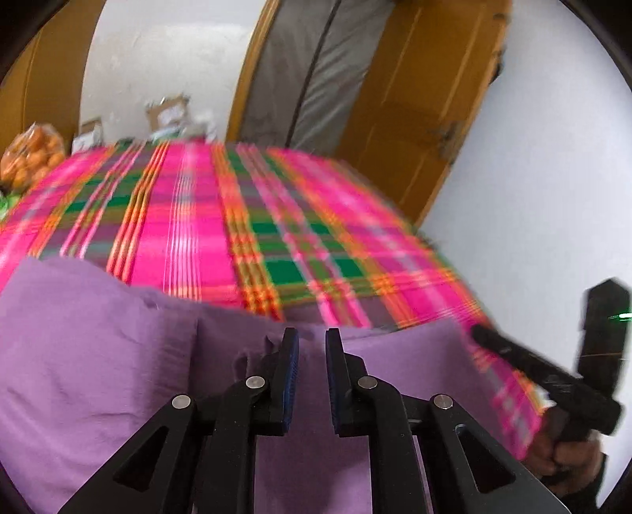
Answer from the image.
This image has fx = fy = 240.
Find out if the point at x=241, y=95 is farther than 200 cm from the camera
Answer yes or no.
No.

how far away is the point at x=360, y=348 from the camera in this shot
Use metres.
0.163 m from the camera.

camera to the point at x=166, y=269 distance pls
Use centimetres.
I'd estimate 19.0 cm.

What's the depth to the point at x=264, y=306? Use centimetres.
Somewhere near 19.8 cm.

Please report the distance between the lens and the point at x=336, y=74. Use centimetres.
Approximately 126.5 cm.

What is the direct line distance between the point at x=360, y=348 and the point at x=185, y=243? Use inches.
7.6 in or so.

